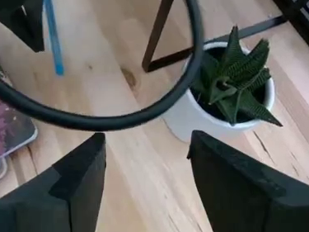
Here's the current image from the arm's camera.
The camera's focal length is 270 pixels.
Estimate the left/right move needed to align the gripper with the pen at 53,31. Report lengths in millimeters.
My estimate is 88 millimeters to the left.
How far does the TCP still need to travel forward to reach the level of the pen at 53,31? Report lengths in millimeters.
206 millimeters forward.
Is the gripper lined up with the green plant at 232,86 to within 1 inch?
no
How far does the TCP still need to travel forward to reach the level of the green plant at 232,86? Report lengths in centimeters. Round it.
9 centimeters from the fingertips.
